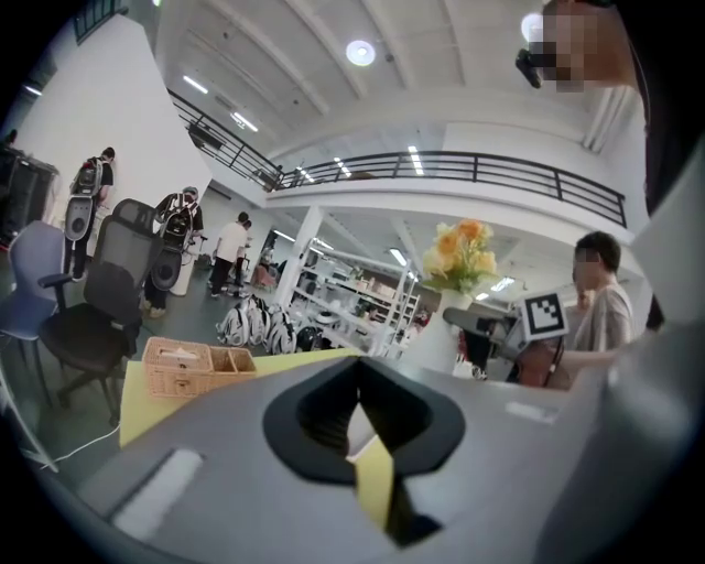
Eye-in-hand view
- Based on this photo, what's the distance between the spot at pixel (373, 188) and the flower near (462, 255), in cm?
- The vector from the spot at pixel (373, 188) to the flower near (462, 255) has a length of 255.7cm.
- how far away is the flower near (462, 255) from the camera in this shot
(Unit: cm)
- From the viewpoint of this photo, the flower near (462, 255) is 23.7cm away.
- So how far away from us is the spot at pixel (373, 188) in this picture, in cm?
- Along the camera's viewing axis, the spot at pixel (373, 188) is 241.1cm out.
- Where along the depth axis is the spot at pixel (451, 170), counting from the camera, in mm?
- The camera is separated from the spot at pixel (451, 170) by 2147mm.
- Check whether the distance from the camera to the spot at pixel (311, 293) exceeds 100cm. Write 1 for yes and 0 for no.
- 1
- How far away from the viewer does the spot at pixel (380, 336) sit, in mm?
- Relative to the camera, the spot at pixel (380, 336) sits at a depth of 1950mm.
